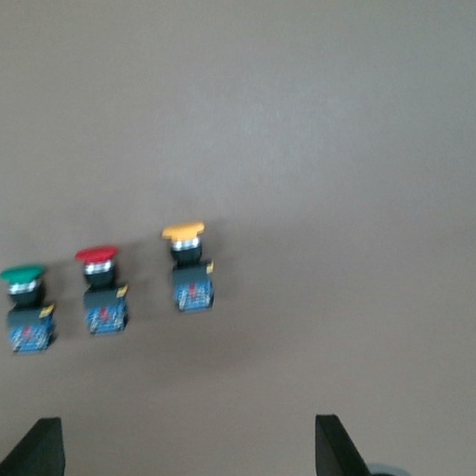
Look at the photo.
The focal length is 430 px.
1. From the fingertips, how would one move along the gripper's axes to arrive at the yellow button at pixel (x=184, y=258) (inches)? Return JSON. Positive means left and up and forward.
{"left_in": 0.7, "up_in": 1.6, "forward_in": 9.5}
